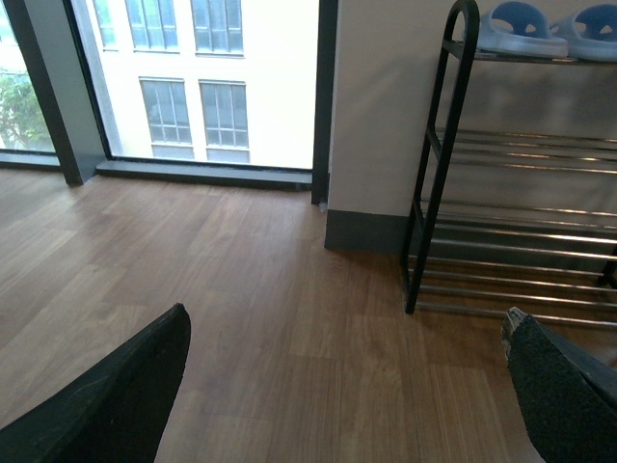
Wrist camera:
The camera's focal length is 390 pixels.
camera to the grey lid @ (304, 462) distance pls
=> Not in frame.
